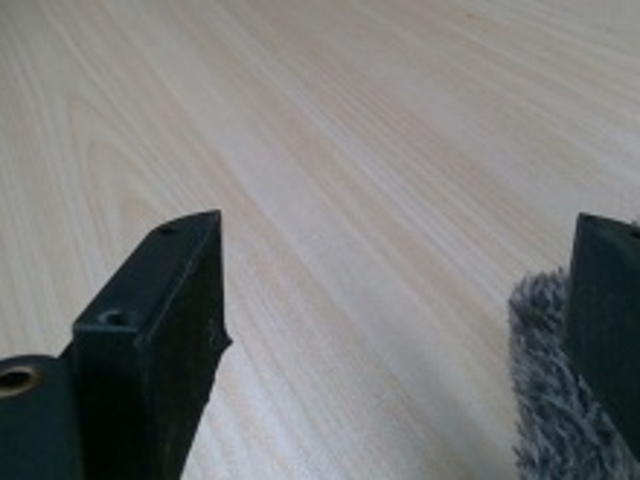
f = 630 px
**Please compute the straight-line distance between pixel (516, 155) and the sock at (592, 472).
A: 6.2 in
B: 3.7 in**
B

**How far would I have to move to get from pixel (164, 309) to pixel (306, 210) in a straight line?
A: 2.4 in
B: 4.8 in
C: 9.6 in
D: 1.2 in**
B

**Need depth of the sock at (592, 472) from the camera.
A: 1.1 in
B: 4.3 in
C: 2.1 in**
B

